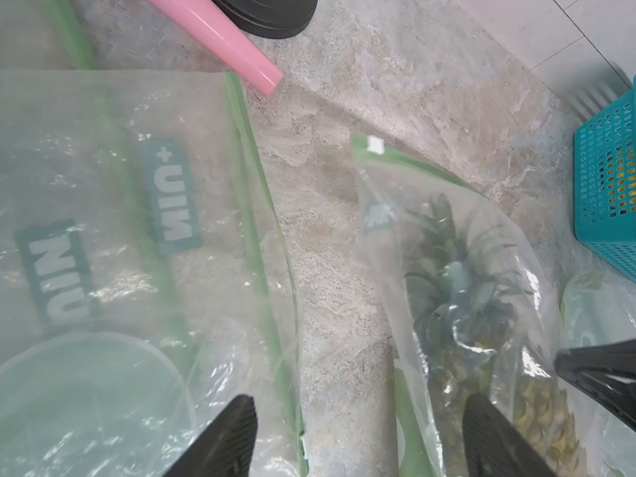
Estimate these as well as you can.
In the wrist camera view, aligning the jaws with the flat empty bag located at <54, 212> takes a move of 17 centimeters to the left and 1 centimeter up.
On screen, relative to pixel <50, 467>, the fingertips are higher.
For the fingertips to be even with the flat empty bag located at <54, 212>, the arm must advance 10 centimeters.
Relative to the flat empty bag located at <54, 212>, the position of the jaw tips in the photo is lower.
